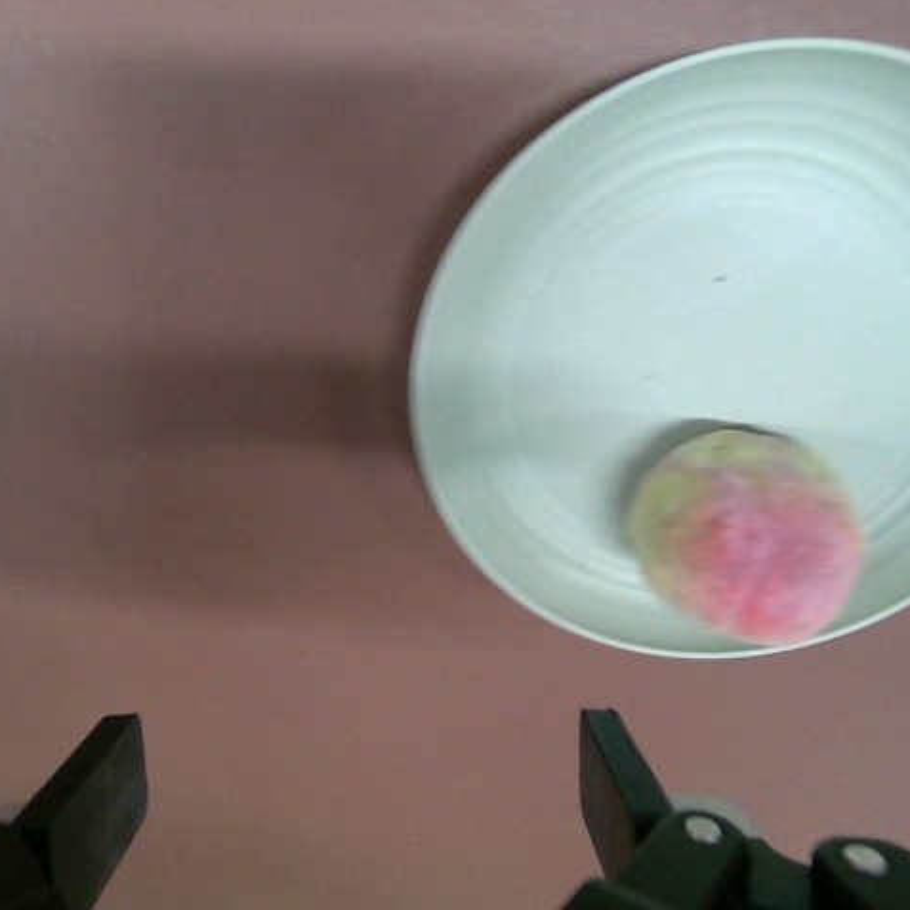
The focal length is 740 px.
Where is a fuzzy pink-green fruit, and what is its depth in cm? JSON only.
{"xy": [746, 538], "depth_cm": 23.7}
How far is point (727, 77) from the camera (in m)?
0.22
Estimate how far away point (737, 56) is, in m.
0.22
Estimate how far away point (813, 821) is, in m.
0.37
